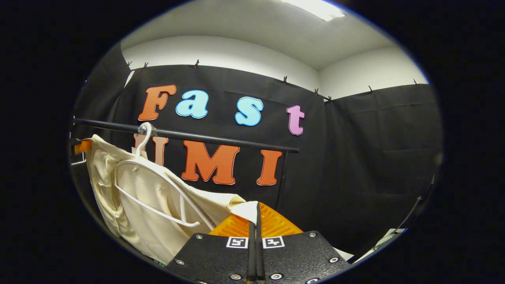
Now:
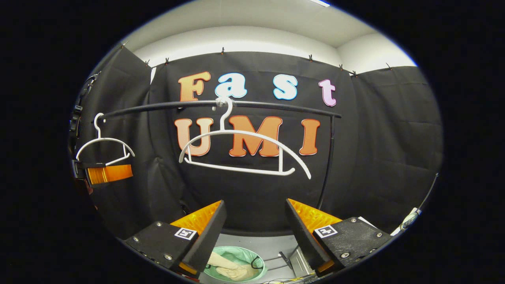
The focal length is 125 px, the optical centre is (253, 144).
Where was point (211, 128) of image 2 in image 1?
[164, 148]
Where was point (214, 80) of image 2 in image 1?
[178, 96]
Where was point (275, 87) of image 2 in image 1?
[238, 111]
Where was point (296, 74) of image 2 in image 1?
[264, 97]
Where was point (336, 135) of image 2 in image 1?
[299, 165]
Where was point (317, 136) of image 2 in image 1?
[278, 166]
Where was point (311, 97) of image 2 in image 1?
[276, 124]
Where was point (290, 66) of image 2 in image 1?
[259, 88]
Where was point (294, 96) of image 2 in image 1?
[257, 123]
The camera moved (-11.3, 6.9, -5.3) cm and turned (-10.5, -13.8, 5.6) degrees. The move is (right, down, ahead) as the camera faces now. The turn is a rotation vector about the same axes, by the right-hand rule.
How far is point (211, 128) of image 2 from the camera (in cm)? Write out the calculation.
Match in image 1: (164, 148)
Lens distortion: too large to triangulate
Estimated depth ~ 87.8 cm
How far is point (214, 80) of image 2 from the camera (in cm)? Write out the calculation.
Match in image 1: (178, 96)
Lens distortion: too large to triangulate
Estimated depth ~ 83.9 cm
